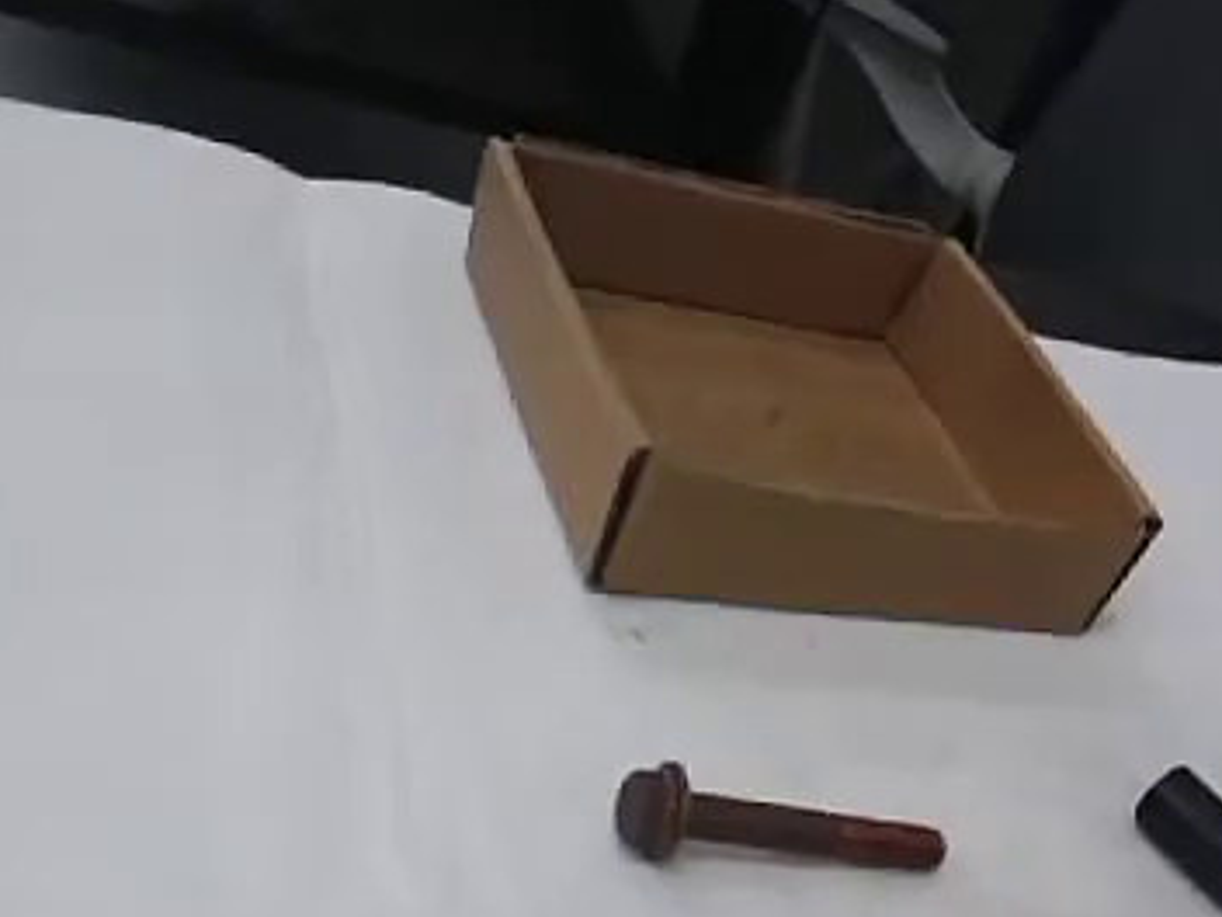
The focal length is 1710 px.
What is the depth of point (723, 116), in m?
2.236
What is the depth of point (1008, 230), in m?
1.316
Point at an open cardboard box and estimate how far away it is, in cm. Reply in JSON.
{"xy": [800, 397], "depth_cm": 51.8}
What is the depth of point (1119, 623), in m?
0.489
